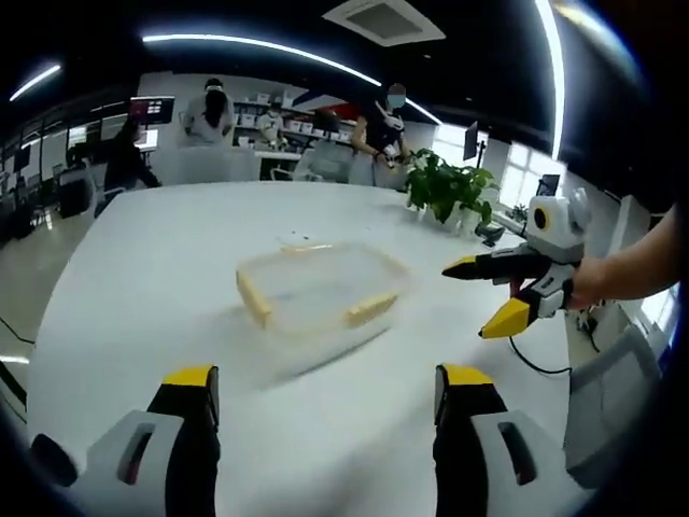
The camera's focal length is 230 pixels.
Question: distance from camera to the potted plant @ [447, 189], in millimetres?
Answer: 679

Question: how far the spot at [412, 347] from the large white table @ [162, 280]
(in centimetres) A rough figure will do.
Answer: 34

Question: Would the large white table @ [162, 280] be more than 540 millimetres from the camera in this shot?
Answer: nope

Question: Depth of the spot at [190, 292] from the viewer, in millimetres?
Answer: 245

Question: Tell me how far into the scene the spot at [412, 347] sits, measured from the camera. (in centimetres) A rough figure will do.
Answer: 24

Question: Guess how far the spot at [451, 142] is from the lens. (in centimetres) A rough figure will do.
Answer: 436

